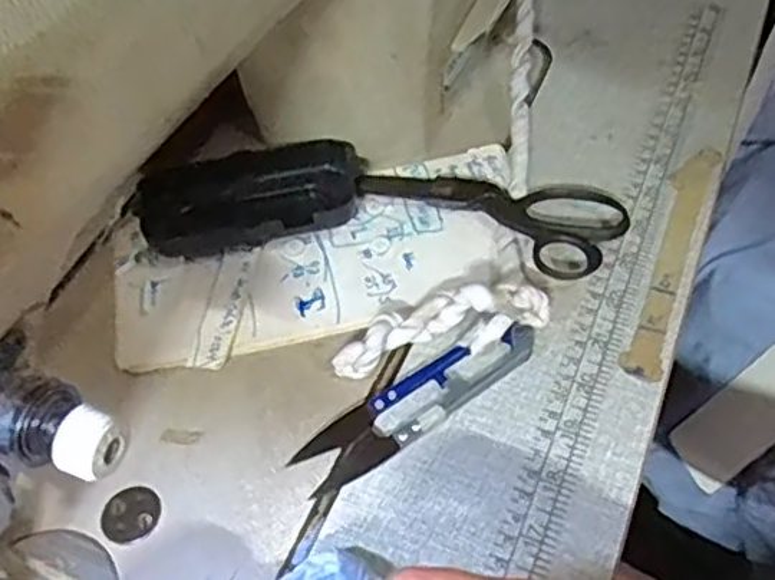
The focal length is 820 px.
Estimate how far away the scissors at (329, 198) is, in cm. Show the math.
Edge pixels: (135, 192), (630, 220)
True size across the view: about 25.6 cm
Size in pixels = sqrt((630 - 135)^2 + (220 - 192)^2) = 496 px
Depth = focal length * true size / size in pixels = 820 * 25.6 / 496 = 42.3 cm
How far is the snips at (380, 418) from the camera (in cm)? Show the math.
Edge pixels: (311, 497), (533, 346)
True size across the view: about 11.7 cm
Size in pixels = sqrt((533 - 311)^2 + (497 - 346)^2) = 268 px
Depth = focal length * true size / size in pixels = 820 * 11.7 / 268 = 35.8 cm
